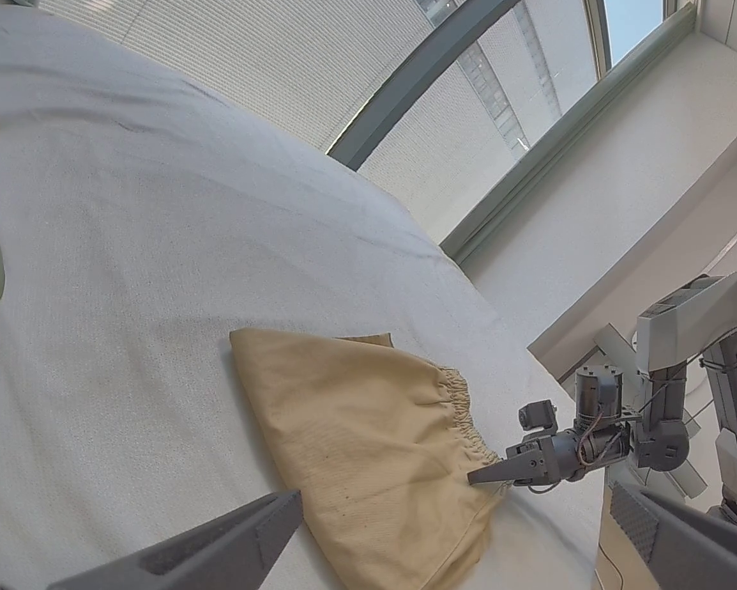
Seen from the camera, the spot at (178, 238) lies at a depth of 0.344 metres.
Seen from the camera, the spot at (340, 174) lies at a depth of 1.206 metres.
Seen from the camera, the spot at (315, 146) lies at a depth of 1.441 metres.
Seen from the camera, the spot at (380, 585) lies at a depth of 0.161 metres.
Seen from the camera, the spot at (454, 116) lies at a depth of 1.549 metres.
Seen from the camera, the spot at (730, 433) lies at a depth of 0.235 metres.
